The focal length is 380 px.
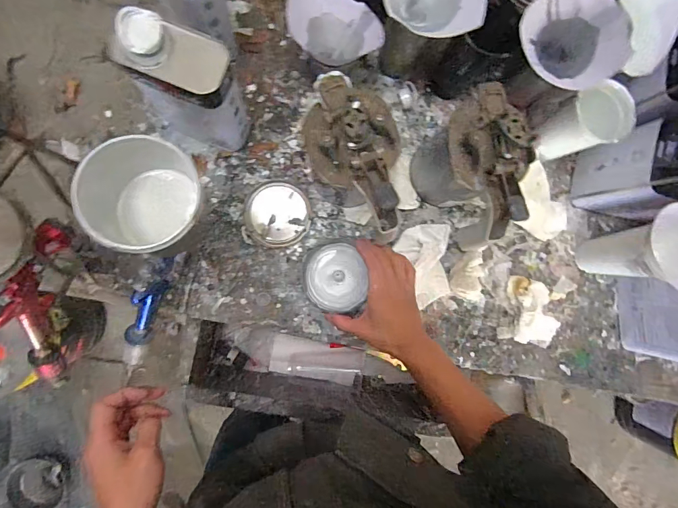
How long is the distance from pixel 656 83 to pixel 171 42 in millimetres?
612

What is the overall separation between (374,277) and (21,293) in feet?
1.324

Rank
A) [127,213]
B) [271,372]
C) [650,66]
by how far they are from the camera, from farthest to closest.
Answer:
[271,372]
[650,66]
[127,213]

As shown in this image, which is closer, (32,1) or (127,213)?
(127,213)

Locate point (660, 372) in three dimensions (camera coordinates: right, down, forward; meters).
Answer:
(0.543, 0.201, 0.646)

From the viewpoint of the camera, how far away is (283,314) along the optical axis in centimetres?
56.6

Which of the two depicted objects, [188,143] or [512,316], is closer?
[188,143]

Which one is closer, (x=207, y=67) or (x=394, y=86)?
(x=207, y=67)

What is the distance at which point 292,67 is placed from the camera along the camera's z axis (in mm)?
587

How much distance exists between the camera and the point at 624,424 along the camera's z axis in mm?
1424

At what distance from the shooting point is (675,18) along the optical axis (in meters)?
0.491

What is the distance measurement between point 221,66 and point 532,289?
51.9 cm

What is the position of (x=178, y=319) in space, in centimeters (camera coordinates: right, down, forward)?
(-22.9, 9.3, 54.6)

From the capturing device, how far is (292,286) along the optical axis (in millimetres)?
567

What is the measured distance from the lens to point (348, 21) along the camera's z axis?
519 mm

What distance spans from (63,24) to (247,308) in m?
0.482

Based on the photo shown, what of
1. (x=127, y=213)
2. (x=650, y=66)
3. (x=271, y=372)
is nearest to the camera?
(x=127, y=213)

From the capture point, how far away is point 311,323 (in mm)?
569

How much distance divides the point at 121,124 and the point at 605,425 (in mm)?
1834

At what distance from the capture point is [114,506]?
33.9 centimetres

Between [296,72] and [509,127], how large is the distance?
32.9 cm

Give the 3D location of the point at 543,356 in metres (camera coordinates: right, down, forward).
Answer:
(0.328, 0.164, 0.612)

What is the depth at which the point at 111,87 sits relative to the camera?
1.804 feet
